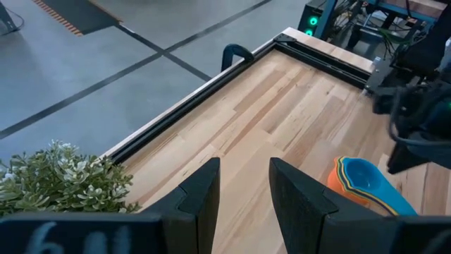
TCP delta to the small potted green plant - Left 0.159 m, down 0.055 m, forward 0.074 m.
